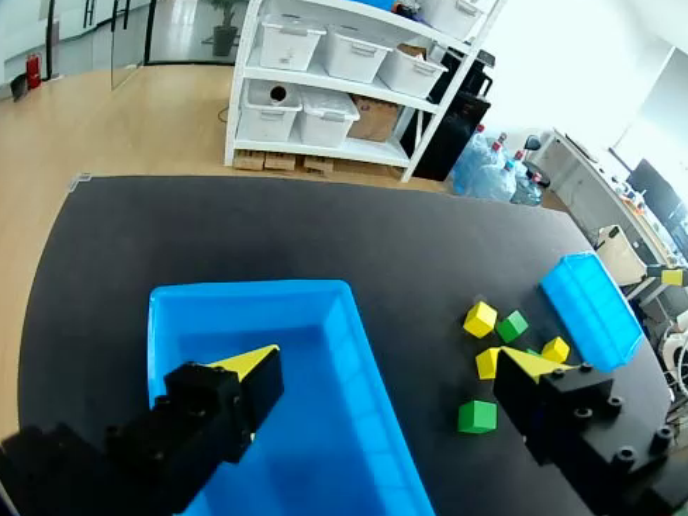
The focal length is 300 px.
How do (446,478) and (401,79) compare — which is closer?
(446,478)

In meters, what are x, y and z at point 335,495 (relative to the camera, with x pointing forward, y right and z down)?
(0.197, -0.017, 0.207)

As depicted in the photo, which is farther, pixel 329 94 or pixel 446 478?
pixel 329 94

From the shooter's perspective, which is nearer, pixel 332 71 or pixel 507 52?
pixel 332 71

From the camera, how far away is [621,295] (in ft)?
1.308

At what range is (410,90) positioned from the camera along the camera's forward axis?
1364mm

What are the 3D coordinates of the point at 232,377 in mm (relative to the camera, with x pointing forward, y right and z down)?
(77, -33, 34)

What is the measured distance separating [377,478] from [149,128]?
2085 mm

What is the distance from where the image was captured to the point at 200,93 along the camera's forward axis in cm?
189.1

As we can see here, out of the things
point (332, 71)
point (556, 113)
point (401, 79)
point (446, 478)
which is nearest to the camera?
point (446, 478)

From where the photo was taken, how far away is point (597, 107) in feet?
6.516

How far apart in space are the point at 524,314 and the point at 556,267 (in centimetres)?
11.1

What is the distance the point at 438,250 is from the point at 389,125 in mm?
1452

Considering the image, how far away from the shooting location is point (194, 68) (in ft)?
7.104

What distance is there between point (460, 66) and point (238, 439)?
1.728 m

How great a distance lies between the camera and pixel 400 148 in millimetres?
1808

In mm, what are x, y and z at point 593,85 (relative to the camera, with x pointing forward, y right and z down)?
(1778, 2423, -1744)

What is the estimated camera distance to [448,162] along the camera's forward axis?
1.849 m

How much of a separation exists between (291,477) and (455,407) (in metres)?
0.186

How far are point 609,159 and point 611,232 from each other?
186.4cm

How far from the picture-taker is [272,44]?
3.401 feet

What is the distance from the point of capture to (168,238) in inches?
12.16

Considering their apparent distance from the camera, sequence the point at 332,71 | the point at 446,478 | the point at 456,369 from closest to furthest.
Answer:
the point at 446,478 < the point at 456,369 < the point at 332,71
